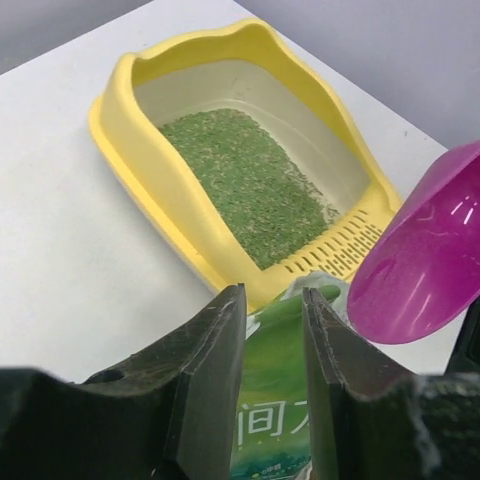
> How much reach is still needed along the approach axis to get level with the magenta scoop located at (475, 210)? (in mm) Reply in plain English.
The fingertips would come level with the magenta scoop located at (475, 210) after a forward move of 60 millimeters.
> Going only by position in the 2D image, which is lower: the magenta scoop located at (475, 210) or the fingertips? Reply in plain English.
In the 2D image, the fingertips appear lower than the magenta scoop located at (475, 210).
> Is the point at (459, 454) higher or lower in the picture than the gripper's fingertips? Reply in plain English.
The point at (459, 454) is lower in the picture.
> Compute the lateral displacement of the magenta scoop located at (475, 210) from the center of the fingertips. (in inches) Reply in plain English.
The left/right gap between the gripper fingers and the magenta scoop located at (475, 210) measures 4 inches to the right.
